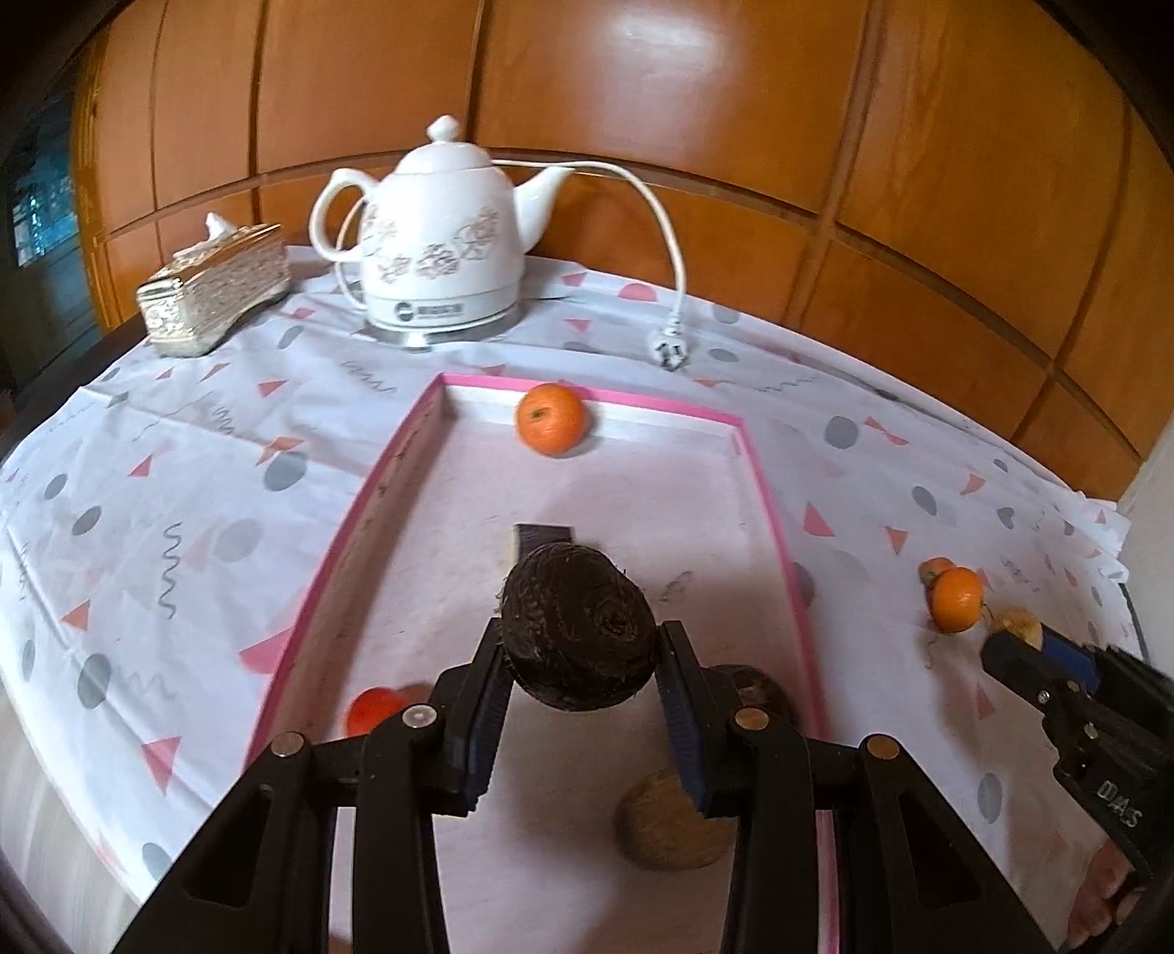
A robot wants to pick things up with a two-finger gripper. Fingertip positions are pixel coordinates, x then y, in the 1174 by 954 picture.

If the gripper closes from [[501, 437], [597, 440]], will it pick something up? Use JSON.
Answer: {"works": true}

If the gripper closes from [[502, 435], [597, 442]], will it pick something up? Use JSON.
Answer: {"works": true}

